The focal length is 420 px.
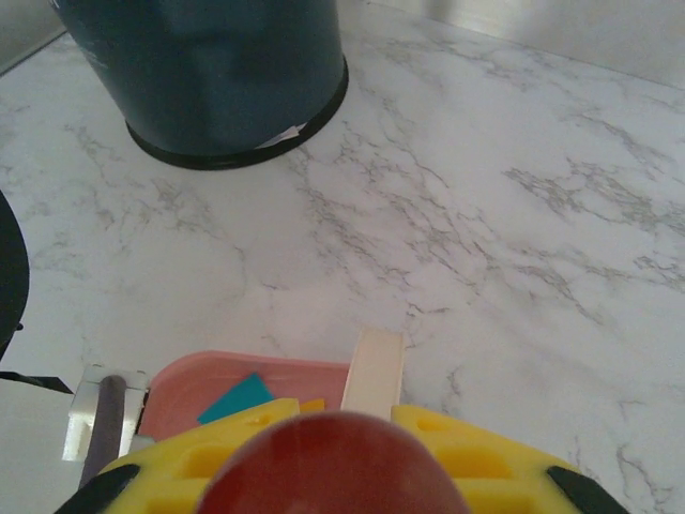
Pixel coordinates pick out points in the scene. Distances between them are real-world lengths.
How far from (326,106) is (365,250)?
0.154m

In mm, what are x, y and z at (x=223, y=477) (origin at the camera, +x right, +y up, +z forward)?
(-18, -32, 62)

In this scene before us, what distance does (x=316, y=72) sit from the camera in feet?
1.180

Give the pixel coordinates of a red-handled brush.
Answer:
(375, 375)

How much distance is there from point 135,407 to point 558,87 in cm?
43.2

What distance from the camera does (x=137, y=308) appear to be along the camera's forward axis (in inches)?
12.48

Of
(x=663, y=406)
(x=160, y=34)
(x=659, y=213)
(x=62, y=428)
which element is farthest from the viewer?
(x=659, y=213)

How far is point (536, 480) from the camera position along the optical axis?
60 mm

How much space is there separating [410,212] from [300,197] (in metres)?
0.093

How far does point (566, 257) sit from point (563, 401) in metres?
0.105

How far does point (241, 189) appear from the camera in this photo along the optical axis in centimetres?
36.8

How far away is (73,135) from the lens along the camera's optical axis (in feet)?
1.393

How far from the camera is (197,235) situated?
1.138ft

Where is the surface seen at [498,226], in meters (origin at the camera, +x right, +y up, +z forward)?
(0.121, 0.026, 0.325)

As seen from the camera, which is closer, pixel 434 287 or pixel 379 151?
pixel 434 287

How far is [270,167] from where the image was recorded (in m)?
0.378

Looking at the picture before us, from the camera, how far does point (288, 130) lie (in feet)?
1.218

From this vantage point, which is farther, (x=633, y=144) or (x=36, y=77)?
(x=36, y=77)
